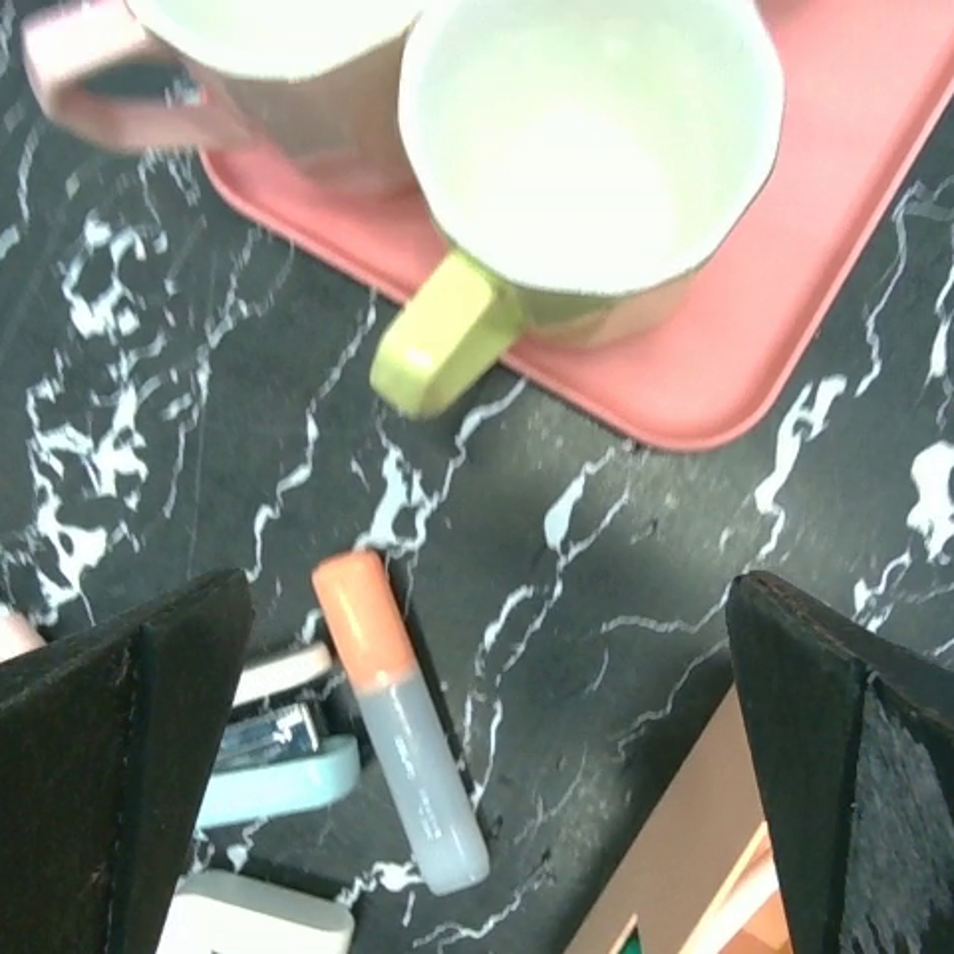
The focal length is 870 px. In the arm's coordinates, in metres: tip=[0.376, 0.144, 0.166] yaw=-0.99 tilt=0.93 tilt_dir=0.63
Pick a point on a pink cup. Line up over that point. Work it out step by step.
Pink cup: at (289, 60)
Spot straight below the gripper: (530, 559)
Error right in the image ≈ -0.045 m
Error up in the image ≈ 0.113 m
Image right, in the arm's axes = (cos(yaw), sin(yaw)) = (cos(-0.99), sin(-0.99)) = (0.549, -0.836)
Image up, in the arm's axes = (-sin(yaw), cos(yaw)) = (0.836, 0.549)
Move = error right × image right + error up × image up = -0.045 × (0.549, -0.836) + 0.113 × (0.836, 0.549) = (0.070, 0.100) m
Goal = tip + move = (0.376, 0.144) + (0.070, 0.100) = (0.446, 0.244) m
Distance to move = √(0.070² + 0.100²) = 0.122 m
Lined up already (within 0.02 m)? 0.122 ≥ 0.02, so no
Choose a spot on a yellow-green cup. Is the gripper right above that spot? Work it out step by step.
Yellow-green cup: at (587, 110)
Spot straight below the gripper: (530, 559)
Error right in the image ≈ 0.020 m
Error up in the image ≈ 0.107 m
Image right, in the arm's axes = (cos(yaw), sin(yaw)) = (cos(-0.99), sin(-0.99)) = (0.549, -0.836)
Image up, in the arm's axes = (-sin(yaw), cos(yaw)) = (0.836, 0.549)
Move = error right × image right + error up × image up = 0.020 × (0.549, -0.836) + 0.107 × (0.836, 0.549) = (0.100, 0.042) m
Goal = tip + move = (0.376, 0.144) + (0.100, 0.042) = (0.476, 0.186) m
Distance to move = √(0.100² + 0.042²) = 0.108 m
Lined up (within 0.02 m)? 0.108 ≥ 0.02, so no
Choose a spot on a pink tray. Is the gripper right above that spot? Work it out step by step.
Pink tray: at (682, 386)
Spot straight below the gripper: (530, 559)
Error right in the image ≈ 0.053 m
Error up in the image ≈ 0.059 m
Image right, in the arm's axes = (cos(yaw), sin(yaw)) = (cos(-0.99), sin(-0.99)) = (0.549, -0.836)
Image up, in the arm's axes = (-sin(yaw), cos(yaw)) = (0.836, 0.549)
Move = error right × image right + error up × image up = 0.053 × (0.549, -0.836) + 0.059 × (0.836, 0.549) = (0.078, -0.012) m
Goal = tip + move = (0.376, 0.144) + (0.078, -0.012) = (0.454, 0.132) m
Distance to move = √(0.078² + (-0.012)²) = 0.079 m
Lined up (within 0.02 m)? 0.079 ≥ 0.02, so no
